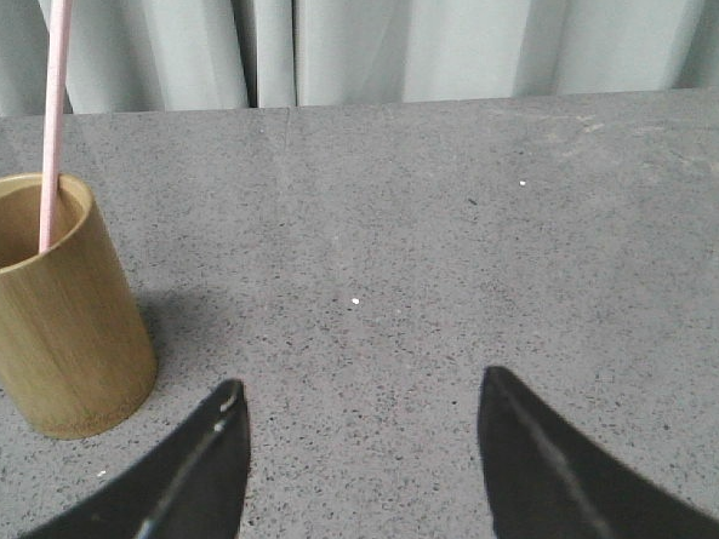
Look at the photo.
I want to know how far pixel (222, 304) is from the camera. Round it. Say it as you would aloud.
Answer: forty-two centimetres
How far apart are pixel (623, 535) and pixel (222, 304) in real space, point to point? Round it. Say it as you would aloud.
Answer: thirty-eight centimetres
From where the camera stands, is pixel (611, 10) or pixel (708, 458) closer?
Answer: pixel (708, 458)
Between pixel (32, 7) and pixel (23, 330), which is nearer the lens?
Answer: pixel (23, 330)
Could you estimate how far pixel (101, 303) is from the camera? Round it. Say it as you would aloud.
Answer: thirty centimetres
Is pixel (623, 535) at less than 3 centimetres from the camera?
Answer: no
How much distance lies between pixel (611, 10) and pixel (32, 7), point to point? Round it. Say it as you would aloud.
Answer: sixty centimetres
How far does pixel (708, 458) sit from pixel (101, 303)? Round it. Say it as you would aloud.
Answer: thirty-three centimetres
